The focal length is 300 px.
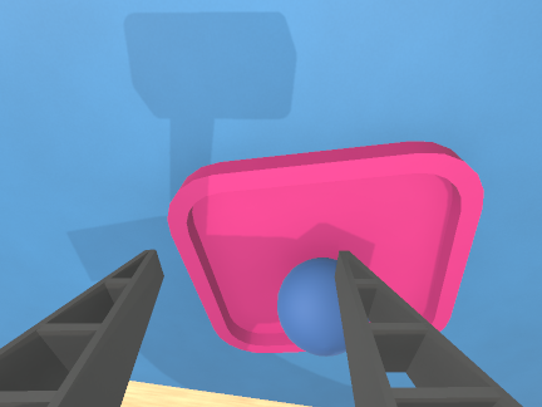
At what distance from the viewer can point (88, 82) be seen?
0.108 metres

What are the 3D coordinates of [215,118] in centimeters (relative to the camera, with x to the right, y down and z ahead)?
(-2.0, -3.1, 11.1)

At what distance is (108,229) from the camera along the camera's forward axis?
5.71 inches

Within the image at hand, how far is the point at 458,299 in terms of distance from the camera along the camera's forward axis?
15.4 centimetres

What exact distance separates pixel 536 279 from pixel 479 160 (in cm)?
8.3

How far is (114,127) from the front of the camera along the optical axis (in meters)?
0.116

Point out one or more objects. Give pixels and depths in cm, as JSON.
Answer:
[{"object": "ball", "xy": [313, 308], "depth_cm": 11.0}, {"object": "tray", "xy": [324, 221], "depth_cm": 12.9}]

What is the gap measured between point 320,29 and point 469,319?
17.1cm

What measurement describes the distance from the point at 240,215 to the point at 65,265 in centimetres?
10.4

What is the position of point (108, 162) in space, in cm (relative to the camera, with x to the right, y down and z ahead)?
(-6.6, -1.7, 12.5)

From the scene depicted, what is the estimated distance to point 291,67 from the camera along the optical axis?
0.325ft

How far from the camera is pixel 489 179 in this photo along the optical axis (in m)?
0.115

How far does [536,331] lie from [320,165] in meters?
0.174

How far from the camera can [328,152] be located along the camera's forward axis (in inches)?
4.41

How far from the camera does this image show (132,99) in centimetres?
11.0
